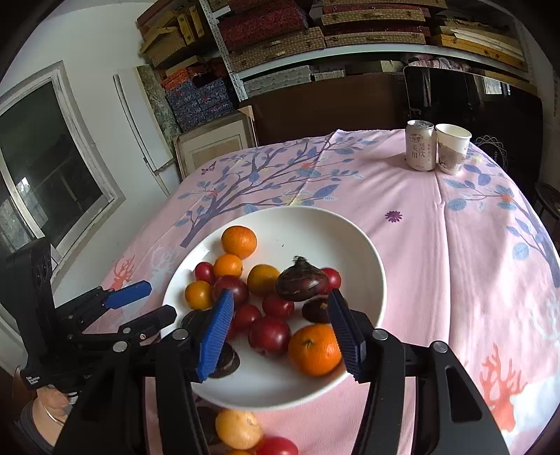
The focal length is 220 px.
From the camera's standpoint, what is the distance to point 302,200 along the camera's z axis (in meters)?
0.37

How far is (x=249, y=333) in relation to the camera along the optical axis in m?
0.18

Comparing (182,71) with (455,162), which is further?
(182,71)

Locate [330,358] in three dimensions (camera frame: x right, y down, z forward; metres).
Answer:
(0.037, 0.091, 0.142)

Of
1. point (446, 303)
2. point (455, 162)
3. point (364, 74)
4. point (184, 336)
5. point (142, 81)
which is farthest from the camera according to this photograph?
point (142, 81)

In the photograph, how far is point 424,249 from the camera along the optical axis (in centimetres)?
22.4

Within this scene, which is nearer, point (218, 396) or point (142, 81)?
point (218, 396)

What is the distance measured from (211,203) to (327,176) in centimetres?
25.9

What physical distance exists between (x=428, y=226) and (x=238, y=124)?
1202 millimetres

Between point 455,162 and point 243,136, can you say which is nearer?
point 455,162

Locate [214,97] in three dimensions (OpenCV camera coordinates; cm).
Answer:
(-45.0, -94.7, 116.5)

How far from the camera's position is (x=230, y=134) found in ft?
3.88

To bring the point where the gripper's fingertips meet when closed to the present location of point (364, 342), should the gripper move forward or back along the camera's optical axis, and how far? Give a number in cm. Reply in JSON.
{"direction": "back", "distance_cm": 5.7}

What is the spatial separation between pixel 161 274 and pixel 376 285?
1.110 feet

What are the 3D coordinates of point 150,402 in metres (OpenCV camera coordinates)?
(-0.161, 0.200, 0.168)

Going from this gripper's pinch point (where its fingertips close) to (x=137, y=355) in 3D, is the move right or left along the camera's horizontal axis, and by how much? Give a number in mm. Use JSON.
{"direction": "left", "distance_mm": 62}

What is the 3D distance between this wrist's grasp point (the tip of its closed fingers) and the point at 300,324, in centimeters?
8.8

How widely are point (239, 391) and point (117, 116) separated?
159.3 cm

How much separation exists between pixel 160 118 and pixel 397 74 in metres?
1.56

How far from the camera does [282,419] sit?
0.14 metres

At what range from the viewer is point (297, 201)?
0.38m

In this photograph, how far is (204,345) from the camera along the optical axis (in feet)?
0.24

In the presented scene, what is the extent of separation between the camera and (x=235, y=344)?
20.6 cm

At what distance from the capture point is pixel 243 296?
0.730 ft

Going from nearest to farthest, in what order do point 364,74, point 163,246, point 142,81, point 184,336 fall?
point 184,336
point 163,246
point 364,74
point 142,81

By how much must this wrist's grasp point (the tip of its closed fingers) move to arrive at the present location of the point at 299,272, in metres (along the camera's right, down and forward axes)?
(0.014, -0.007, 0.053)

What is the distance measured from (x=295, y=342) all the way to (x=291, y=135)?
1189 millimetres
